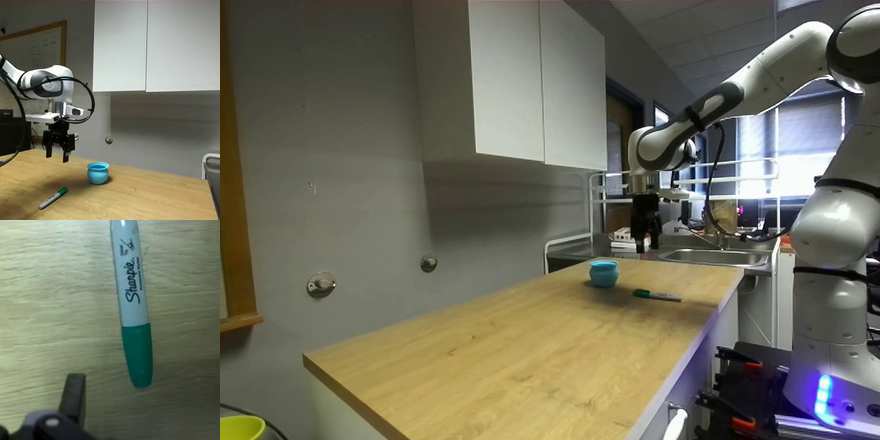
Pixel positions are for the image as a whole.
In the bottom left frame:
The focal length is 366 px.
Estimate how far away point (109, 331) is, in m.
0.297
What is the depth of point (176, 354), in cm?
30.3
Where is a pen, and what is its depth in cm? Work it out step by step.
Pixel: (132, 295)
Opposite edges: (118, 298), (145, 295)
Span in the image = sqrt((145 - 118)^2 + (298 - 295)^2) = 27 px
True span ≈ 2.1 cm
Distance from the camera = focal length * true span / span in the image = 366 * 2.1 / 27 = 28.5 cm
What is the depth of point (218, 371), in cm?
30.8
